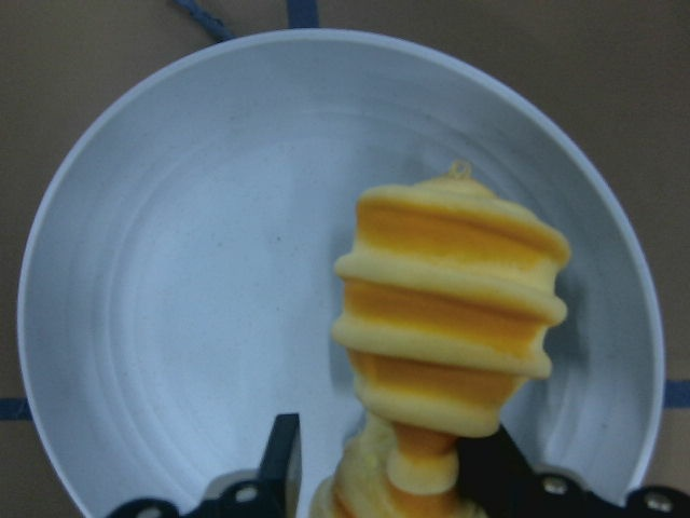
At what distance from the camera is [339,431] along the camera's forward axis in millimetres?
184

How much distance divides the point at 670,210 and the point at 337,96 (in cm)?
10.7

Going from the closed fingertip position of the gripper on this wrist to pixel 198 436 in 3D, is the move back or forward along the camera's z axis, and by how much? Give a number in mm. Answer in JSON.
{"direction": "forward", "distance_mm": 32}

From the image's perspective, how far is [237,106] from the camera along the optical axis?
0.504 ft

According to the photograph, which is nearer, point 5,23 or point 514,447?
point 514,447

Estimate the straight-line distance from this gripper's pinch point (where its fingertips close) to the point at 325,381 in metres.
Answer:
0.03

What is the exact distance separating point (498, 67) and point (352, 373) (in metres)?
0.11

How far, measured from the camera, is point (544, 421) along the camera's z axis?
166 millimetres

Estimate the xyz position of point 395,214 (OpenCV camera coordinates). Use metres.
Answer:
(0.011, -0.010, 0.116)

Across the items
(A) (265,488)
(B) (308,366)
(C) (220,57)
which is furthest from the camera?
(B) (308,366)

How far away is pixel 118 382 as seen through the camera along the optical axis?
0.19 m

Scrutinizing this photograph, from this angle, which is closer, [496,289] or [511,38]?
[496,289]

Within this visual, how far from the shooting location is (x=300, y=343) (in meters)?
0.18

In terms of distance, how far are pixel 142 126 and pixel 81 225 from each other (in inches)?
1.61

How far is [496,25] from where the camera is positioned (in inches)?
6.01

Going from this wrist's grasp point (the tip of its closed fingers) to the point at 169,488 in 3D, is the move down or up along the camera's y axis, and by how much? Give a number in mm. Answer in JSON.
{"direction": "down", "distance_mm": 30}

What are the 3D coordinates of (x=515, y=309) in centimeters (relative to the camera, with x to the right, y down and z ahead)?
(3.9, 1.2, 11.6)

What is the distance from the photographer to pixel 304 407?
0.602 feet

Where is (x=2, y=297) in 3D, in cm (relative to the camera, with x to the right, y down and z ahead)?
(-13.9, 1.5, 20.1)

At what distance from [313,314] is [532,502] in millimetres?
92

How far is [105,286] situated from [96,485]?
0.234 ft

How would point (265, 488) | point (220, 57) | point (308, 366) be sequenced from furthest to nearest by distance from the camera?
point (308, 366) > point (220, 57) > point (265, 488)

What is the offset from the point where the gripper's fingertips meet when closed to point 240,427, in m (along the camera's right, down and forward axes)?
(-0.052, 0.006, 0.028)

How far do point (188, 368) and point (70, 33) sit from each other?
127mm

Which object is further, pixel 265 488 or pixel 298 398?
pixel 298 398

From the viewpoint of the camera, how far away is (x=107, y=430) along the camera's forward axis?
185 mm

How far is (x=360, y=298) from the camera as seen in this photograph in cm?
12.2
